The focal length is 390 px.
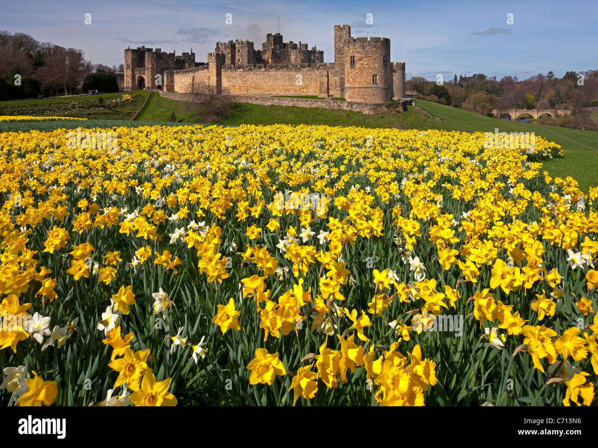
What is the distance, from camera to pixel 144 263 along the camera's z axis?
3.20 metres

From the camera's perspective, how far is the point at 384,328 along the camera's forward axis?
97.9 inches

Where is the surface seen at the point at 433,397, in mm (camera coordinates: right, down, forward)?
(702, 904, 2042)

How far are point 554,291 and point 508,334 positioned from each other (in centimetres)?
48

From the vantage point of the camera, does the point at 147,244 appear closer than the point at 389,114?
Yes

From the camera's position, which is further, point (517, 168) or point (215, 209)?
point (517, 168)

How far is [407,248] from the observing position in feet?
11.0

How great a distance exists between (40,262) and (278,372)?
9.38 feet

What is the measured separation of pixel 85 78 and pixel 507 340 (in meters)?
79.3

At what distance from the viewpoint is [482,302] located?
2.03m

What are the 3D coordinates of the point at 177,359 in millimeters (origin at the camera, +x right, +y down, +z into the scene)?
(-658, 732, 2120)

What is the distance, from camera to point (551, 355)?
1.73 meters

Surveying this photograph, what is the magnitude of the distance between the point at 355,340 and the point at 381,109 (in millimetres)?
39933

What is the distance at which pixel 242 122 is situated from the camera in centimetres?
3926

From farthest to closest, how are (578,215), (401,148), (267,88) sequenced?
(267,88) → (401,148) → (578,215)

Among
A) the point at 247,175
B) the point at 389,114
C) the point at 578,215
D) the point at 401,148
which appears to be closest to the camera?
the point at 578,215

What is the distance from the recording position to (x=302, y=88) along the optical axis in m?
53.4

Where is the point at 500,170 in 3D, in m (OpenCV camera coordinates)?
(3.76, -1.01, 7.32)

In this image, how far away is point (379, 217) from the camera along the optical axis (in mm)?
3532

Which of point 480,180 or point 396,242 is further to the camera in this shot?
point 480,180

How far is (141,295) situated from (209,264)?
3.60 ft

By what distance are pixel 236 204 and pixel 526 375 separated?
13.8 feet

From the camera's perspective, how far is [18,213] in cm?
489
